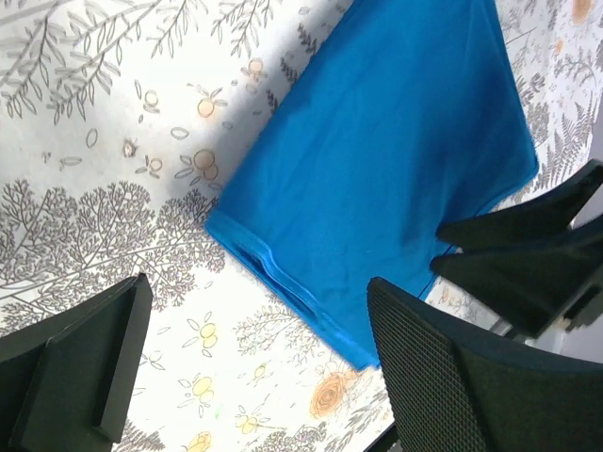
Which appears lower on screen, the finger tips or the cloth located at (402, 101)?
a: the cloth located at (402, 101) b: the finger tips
b
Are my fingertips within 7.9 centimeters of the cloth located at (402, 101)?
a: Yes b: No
b
